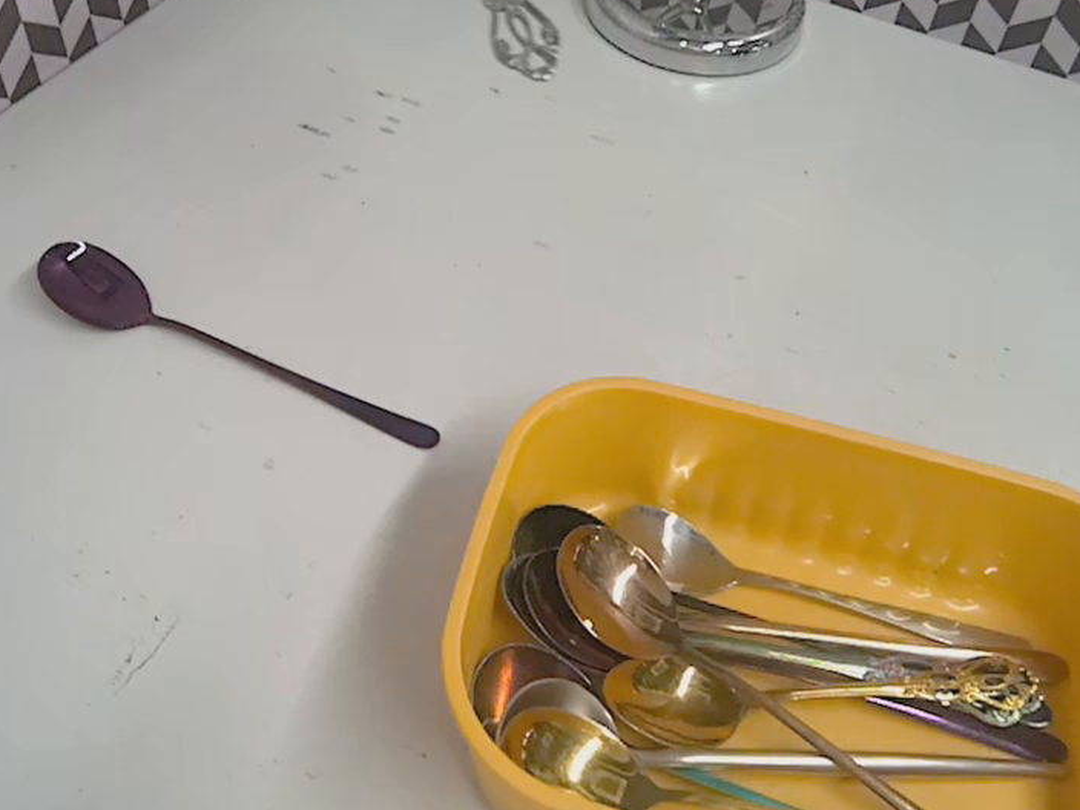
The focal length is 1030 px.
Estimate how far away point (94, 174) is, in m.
0.577
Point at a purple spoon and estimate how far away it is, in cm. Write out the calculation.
Pixel: (100, 293)
Edges: (41, 259), (417, 447)
Size in pixels = √((417 - 41)² + (447 - 259)²) = 420 px
Real size ≈ 20.7 cm
Distance = focal length · real size / size in pixels = 1030 · 20.7 / 420 = 50.8 cm
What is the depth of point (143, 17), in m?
0.673
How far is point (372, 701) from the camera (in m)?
0.381
